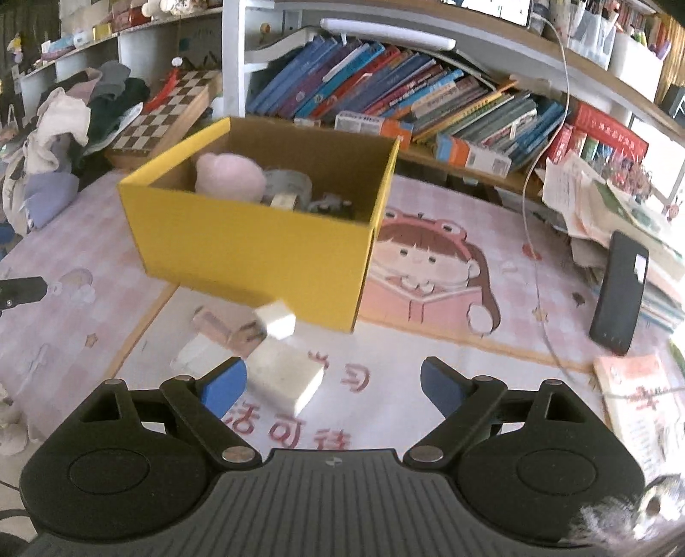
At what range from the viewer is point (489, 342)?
0.972 ft

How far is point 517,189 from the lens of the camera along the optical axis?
0.504 meters

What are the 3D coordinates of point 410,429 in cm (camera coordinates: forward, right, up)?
(23.0, 6.3, -11.5)

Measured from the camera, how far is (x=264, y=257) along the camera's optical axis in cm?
25.0

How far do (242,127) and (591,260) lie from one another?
1.774 feet

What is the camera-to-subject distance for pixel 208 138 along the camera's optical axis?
1.165 feet

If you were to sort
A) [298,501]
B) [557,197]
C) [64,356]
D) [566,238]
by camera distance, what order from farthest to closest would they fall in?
[566,238]
[557,197]
[64,356]
[298,501]

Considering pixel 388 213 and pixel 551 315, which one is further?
pixel 388 213

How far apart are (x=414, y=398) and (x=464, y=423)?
19.7 cm

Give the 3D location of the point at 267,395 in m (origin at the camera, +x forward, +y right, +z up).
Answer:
(0.224, -0.047, -0.082)

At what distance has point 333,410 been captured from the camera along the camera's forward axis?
23.8cm

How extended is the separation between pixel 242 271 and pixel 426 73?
500mm

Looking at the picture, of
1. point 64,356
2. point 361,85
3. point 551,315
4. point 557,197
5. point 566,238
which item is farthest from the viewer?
point 361,85

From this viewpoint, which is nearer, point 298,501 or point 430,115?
point 298,501

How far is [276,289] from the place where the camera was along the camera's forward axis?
0.898 feet

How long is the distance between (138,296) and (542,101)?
753 millimetres

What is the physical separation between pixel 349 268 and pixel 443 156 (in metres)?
0.404

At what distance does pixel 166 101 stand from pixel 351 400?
64.7 cm

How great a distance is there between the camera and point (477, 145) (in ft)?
1.690

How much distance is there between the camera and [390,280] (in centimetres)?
34.9

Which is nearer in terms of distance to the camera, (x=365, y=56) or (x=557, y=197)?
(x=557, y=197)

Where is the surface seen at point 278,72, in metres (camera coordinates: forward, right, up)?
(0.569, -0.114, 0.455)

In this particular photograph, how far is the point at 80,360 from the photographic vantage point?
0.233 metres
